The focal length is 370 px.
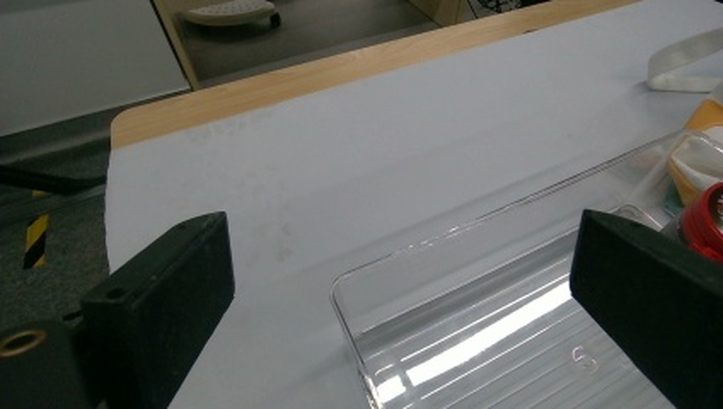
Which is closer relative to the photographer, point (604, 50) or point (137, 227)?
point (137, 227)

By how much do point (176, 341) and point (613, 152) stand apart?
381mm

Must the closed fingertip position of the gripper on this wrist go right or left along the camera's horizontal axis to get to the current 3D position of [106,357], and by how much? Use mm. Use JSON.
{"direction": "left", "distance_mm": 51}

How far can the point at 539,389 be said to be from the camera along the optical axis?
0.697ft

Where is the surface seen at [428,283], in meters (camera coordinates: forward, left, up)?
(0.256, -0.046, -0.055)

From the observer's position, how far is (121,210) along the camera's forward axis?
30.4 centimetres

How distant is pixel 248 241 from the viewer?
11.14 inches

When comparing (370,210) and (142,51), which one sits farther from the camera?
(142,51)

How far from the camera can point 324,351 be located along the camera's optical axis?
22.9 centimetres

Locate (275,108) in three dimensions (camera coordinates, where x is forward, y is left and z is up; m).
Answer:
(0.387, 0.091, 0.101)

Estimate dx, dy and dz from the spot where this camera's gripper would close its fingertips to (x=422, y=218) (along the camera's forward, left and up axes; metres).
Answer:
(0.178, -0.037, -0.004)

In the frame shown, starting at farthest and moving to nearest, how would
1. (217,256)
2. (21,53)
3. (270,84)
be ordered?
(21,53), (270,84), (217,256)

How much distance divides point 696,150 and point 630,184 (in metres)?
0.052

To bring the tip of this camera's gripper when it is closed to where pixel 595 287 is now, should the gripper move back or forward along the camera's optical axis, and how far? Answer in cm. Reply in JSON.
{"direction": "back", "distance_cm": 2.6}

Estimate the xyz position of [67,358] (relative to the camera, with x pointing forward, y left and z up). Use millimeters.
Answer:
(53, 42, -22)

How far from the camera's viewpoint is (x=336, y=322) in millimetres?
241

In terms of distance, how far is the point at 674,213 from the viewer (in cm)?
28.3

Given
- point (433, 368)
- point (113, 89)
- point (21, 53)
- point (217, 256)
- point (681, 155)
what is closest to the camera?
point (217, 256)

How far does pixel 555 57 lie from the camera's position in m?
0.437

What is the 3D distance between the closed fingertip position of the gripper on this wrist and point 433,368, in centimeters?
14.5

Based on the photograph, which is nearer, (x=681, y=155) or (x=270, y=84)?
(x=681, y=155)

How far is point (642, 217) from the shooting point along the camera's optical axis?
0.942ft

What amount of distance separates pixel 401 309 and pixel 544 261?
0.110 meters

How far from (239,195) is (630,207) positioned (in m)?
0.319

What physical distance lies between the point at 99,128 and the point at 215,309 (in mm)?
1518

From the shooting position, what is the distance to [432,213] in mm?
295

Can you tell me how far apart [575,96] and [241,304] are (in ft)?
1.253
